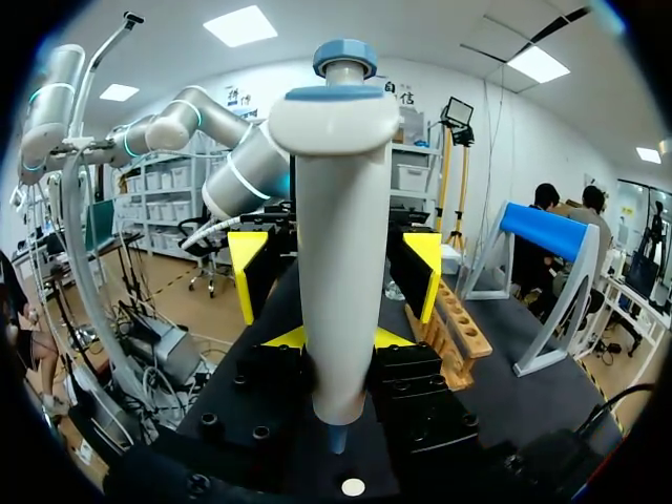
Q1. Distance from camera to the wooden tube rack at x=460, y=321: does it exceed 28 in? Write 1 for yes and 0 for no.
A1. 0

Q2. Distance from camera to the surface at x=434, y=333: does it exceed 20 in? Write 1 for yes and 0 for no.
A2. 0

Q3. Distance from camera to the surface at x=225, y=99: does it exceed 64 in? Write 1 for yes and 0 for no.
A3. 1

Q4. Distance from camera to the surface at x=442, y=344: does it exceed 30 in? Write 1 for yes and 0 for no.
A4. 0

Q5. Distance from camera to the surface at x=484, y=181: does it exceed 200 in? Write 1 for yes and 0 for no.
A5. 0

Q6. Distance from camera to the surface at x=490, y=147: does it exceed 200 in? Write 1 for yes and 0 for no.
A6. 0

